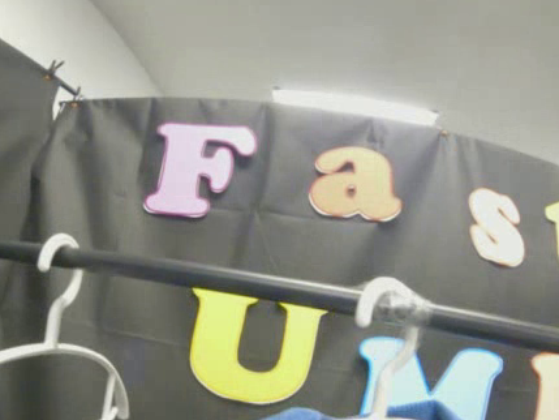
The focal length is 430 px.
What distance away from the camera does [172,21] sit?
2427 mm

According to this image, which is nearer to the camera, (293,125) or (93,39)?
(293,125)

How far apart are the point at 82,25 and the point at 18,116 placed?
4.135ft

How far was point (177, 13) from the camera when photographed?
2.354 m

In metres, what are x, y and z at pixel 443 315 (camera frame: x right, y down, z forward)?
(0.117, 0.069, 0.263)

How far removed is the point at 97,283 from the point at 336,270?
60.2 cm

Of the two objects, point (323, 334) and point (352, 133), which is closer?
point (323, 334)

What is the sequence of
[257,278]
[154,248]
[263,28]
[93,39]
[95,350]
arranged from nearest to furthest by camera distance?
[257,278]
[95,350]
[154,248]
[93,39]
[263,28]

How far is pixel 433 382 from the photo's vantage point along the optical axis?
85.5 cm

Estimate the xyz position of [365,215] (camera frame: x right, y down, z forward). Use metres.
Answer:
(0.228, 0.007, 1.094)

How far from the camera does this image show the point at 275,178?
1134mm

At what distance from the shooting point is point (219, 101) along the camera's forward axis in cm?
126.7

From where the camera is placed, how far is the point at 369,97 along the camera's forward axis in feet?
10.034

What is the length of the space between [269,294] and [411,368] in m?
0.749

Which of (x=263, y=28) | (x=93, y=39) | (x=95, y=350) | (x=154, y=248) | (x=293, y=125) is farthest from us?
(x=263, y=28)

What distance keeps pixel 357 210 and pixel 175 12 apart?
6.688ft

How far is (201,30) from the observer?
2.525m

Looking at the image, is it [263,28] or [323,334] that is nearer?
[323,334]

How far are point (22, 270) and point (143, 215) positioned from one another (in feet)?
1.225

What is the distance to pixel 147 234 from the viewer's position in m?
1.038

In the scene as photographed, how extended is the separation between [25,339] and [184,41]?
2.465 m

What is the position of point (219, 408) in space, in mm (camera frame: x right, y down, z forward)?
(-113, 501, 830)

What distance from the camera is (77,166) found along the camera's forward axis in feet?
3.709
